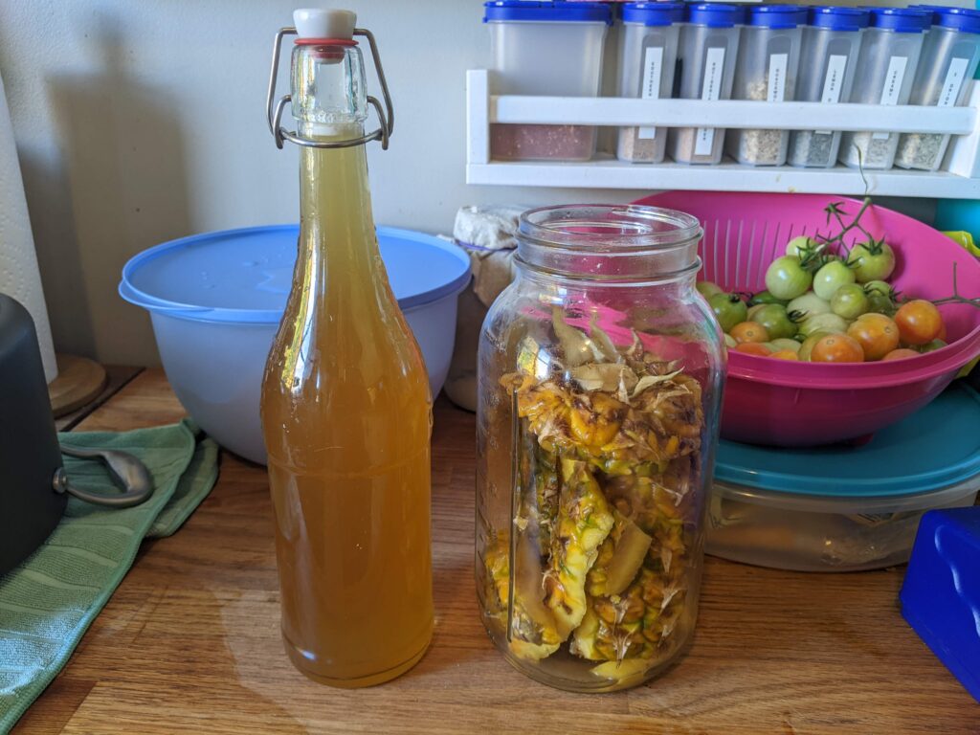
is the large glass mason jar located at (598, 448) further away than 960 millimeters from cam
Nope
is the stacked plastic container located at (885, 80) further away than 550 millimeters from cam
Yep
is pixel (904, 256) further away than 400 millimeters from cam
Yep
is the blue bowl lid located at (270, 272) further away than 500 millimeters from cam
Yep
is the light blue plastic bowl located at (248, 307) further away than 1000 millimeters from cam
Nope
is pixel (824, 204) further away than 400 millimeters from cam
Yep
